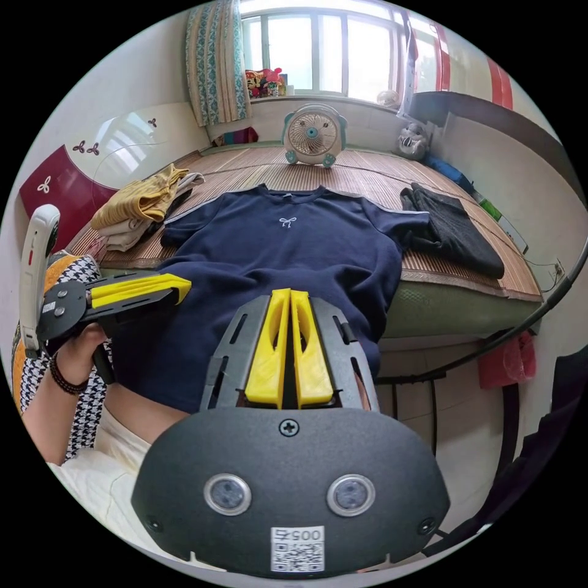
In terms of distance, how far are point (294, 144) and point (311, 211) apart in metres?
0.555

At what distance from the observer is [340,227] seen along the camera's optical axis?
0.390m

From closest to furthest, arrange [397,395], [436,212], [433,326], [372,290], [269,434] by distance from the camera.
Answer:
[269,434] → [372,290] → [433,326] → [436,212] → [397,395]

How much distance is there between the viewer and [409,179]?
692 mm

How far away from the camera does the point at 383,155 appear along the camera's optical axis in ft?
3.526

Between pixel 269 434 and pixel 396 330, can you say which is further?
pixel 396 330

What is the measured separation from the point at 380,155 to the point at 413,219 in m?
1.272

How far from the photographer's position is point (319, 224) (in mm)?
398

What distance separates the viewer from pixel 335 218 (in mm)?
412

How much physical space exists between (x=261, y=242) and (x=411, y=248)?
36.0 centimetres

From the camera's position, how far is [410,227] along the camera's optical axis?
1.116 feet

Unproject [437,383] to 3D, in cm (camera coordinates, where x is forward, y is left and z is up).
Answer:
(62.6, -72.6, -44.2)

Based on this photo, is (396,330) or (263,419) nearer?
(263,419)

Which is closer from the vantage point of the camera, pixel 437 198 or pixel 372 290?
pixel 372 290

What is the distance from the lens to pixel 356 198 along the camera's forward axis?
0.457 meters

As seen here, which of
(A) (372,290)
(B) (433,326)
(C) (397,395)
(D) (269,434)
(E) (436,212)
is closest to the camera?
(D) (269,434)

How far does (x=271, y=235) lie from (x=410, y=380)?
2.769 ft

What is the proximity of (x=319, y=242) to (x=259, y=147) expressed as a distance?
1487 mm

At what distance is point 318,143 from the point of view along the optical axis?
62.4 cm

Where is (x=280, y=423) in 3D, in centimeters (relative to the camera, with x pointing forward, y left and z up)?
(4.7, 0.5, -4.1)

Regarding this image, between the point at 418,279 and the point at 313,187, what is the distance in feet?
1.528

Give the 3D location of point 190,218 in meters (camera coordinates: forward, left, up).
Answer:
(0.433, 0.319, 0.238)

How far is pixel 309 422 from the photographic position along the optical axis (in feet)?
0.153
